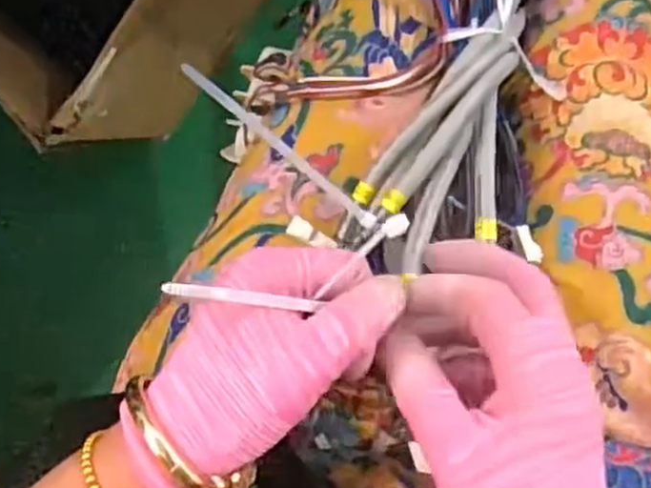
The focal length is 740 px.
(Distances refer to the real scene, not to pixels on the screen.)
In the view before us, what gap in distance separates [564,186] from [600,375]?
105 millimetres

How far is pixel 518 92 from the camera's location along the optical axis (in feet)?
1.492

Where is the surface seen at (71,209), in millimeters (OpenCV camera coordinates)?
(-371, -53, 1056)

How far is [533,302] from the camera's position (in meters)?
0.319

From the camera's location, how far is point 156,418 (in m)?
0.293

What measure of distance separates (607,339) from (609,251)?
0.048 metres

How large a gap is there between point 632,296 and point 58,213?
0.847 metres

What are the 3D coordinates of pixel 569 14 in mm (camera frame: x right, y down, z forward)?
(150, -143, 450)

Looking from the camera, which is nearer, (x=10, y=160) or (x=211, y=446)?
(x=211, y=446)

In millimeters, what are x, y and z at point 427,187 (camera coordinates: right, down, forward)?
(51, -30, 376)

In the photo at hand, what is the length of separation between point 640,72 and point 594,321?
0.148m

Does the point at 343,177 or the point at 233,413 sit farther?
the point at 343,177

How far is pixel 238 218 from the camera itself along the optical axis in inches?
18.07

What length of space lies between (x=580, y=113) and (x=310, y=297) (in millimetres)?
226

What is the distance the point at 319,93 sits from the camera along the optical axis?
45.9 centimetres

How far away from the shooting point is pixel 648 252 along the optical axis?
1.397ft

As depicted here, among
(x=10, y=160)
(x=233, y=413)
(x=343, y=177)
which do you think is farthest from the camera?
(x=10, y=160)

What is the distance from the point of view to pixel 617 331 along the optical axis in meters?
0.419

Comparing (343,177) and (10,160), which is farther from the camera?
(10,160)

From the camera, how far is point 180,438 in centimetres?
28.9

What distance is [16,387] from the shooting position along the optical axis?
1099mm

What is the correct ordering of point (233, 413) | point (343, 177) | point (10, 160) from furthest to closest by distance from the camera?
point (10, 160)
point (343, 177)
point (233, 413)

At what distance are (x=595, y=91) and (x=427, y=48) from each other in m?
0.100
